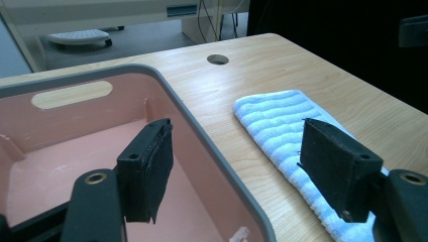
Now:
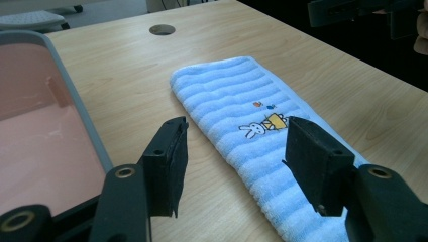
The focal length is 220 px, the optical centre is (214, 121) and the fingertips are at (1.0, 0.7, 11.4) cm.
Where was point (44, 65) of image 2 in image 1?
[149, 89]
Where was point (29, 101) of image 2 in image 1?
[127, 115]
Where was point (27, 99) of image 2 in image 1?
[126, 114]
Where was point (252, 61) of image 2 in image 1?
[302, 94]
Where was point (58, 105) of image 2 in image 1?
[145, 120]
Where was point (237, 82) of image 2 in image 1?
[291, 112]
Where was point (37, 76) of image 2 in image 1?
[139, 97]
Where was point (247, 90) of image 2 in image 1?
[300, 120]
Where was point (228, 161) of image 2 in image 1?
[290, 180]
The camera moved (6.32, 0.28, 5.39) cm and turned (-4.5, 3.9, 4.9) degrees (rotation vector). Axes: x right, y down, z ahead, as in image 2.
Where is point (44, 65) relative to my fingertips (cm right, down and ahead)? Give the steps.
Same point in image 1: (149, 89)
Lens distortion: small
Without the rotation = (149, 89) rotated by (4.5, -3.9, -4.9) degrees = (128, 77)
Parallax in x = 128 − 44 = 84 px
Pixels from centre = 128 − 214 = -86 px
Depth = (focal length × move right − pixels from centre × move ahead) ÷ parallax = (220 × 6.32 − (-86) × 5.39) ÷ 84 = (1390.4 − (-463.54)) ÷ 84 = 1853.94 ÷ 84 = 22.1 cm
Right of the camera ≈ -17.3 cm
Down from the camera ≈ -5.7 cm
From the fingertips = (right, down, depth) − fingertips = (-17.3, -5.7, 22.1) − (1.0, 0.7, 11.4) = (-18.3, -6.4, 10.7) cm
Between the fingers? no
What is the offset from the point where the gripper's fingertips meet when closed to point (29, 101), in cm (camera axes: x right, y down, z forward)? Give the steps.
Same point in image 1: (127, 115)
Lens distortion: small
Without the rotation = (127, 115) rotated by (4.5, -3.9, -4.9) degrees = (108, 106)
Parallax in x = 108 − 29 = 79 px
Pixels from centre = 108 − 214 = -106 px
Depth = (focal length × move right − pixels from centre × move ahead) ÷ parallax = (220 × 6.32 − (-106) × 5.39) ÷ 79 = (1390.4 − (-571.34)) ÷ 79 = 1961.74 ÷ 79 = 24.8 cm
Right of the camera ≈ -21.1 cm
Down from the camera ≈ -2.3 cm
From the fingertips = (right, down, depth) − fingertips = (-21.1, -2.3, 24.8) − (1.0, 0.7, 11.4) = (-22.1, -3.0, 13.4) cm
Between the fingers? no
